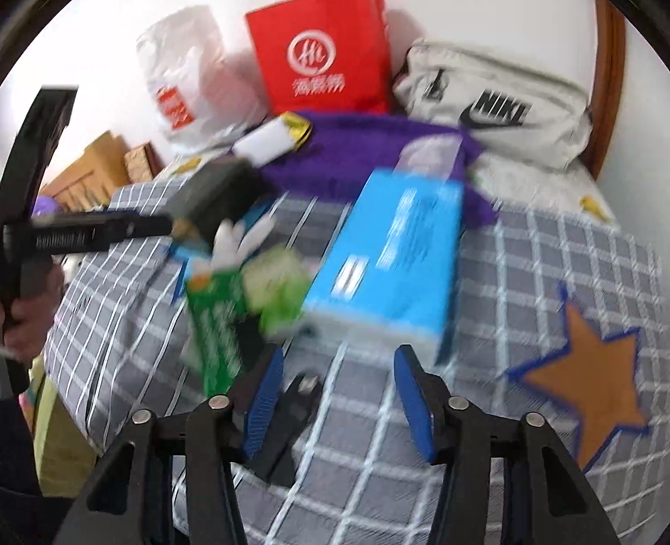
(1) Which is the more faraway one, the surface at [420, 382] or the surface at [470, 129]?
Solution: the surface at [470, 129]
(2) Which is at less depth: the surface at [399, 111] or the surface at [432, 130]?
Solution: the surface at [432, 130]
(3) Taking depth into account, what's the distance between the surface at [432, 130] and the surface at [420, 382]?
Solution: 15.7 inches
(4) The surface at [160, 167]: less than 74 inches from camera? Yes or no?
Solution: yes
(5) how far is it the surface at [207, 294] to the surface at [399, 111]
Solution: 18.6 inches
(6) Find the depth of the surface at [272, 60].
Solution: 14.9 inches
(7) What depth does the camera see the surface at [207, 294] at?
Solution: 8.2 inches
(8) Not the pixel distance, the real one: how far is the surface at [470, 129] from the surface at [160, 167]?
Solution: 37.7 inches
